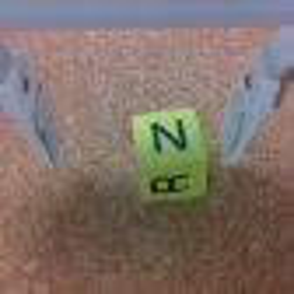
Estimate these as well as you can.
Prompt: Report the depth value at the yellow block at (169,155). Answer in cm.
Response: Around 17.0cm

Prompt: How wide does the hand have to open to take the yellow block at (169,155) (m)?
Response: Around 0.032m

